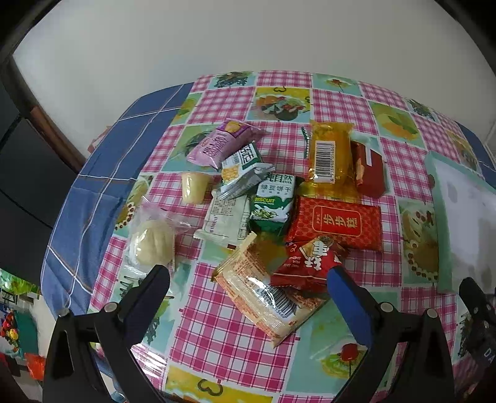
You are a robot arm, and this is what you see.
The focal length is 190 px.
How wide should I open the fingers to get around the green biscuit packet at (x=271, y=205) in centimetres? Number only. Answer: 4.8
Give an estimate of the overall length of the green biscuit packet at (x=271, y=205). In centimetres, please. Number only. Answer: 6.9
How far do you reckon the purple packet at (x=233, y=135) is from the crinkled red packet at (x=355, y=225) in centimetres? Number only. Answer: 20.1
